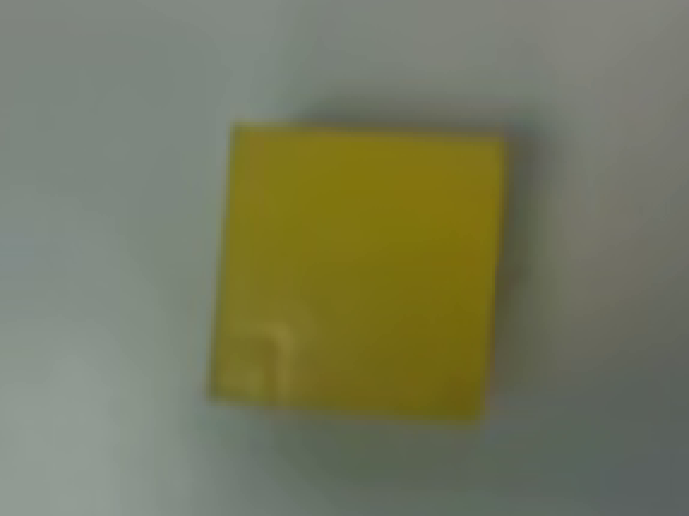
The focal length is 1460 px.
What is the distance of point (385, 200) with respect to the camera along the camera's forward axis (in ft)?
0.694

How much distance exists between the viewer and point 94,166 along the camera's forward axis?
0.822 feet

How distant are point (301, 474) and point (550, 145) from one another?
0.068 metres

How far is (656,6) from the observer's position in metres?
0.249

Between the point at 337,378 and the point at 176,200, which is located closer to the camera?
the point at 337,378

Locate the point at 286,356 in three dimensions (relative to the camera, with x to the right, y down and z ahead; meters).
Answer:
(-0.008, 0.014, 0.210)

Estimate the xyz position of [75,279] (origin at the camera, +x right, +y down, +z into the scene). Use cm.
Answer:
(-4.6, 0.4, 24.9)

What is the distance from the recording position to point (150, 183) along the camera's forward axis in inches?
9.84

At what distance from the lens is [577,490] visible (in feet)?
0.796

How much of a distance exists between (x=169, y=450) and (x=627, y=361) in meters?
0.077

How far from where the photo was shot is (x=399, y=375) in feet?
0.686

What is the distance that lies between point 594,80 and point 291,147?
6.1 centimetres

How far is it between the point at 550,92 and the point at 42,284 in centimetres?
9.1

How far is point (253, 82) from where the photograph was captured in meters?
0.251

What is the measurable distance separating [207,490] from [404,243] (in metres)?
0.063

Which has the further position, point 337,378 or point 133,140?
point 133,140

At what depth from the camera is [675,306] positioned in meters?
0.244

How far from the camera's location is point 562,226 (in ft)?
0.808

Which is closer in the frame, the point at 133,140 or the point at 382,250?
the point at 382,250

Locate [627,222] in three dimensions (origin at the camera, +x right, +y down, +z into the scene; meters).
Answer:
(0.046, -0.006, 0.246)

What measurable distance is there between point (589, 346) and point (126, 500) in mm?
81
